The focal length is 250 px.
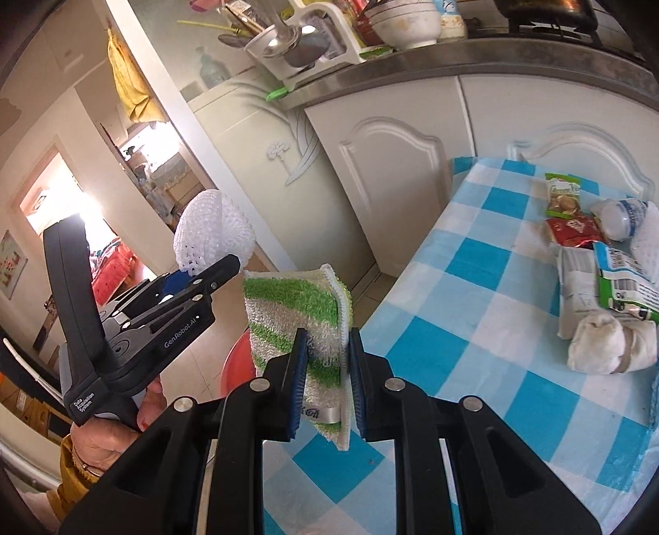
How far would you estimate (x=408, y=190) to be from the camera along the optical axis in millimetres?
541

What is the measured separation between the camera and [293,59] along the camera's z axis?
1.221ft

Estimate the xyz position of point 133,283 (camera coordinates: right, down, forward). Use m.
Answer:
(-2.805, 0.154, 2.797)

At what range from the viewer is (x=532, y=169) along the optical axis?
0.887 feet

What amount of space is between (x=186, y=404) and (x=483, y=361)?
0.19 meters

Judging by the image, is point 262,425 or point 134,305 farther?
point 134,305

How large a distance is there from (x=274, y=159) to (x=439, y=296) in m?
0.59

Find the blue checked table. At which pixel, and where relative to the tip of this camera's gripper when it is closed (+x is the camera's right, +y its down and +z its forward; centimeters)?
(466,321), offset (11.3, 0.5, 6.2)

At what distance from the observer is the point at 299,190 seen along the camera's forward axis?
72.1 centimetres

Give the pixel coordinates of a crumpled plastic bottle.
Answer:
[622, 218]

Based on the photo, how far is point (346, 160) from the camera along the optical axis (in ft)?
1.98

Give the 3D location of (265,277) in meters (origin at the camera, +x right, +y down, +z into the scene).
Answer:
(-0.037, 0.003, 0.140)

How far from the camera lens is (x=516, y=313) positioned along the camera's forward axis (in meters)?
0.17

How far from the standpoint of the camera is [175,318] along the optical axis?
0.395ft

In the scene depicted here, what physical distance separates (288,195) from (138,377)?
0.67 metres

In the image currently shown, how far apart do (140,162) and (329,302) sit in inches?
152.20

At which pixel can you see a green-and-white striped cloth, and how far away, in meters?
[297,313], 0.121 meters

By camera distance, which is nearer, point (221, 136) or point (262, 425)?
point (262, 425)

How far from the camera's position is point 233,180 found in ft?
1.82

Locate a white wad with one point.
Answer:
[606, 346]

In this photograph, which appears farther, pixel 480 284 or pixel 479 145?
pixel 479 145
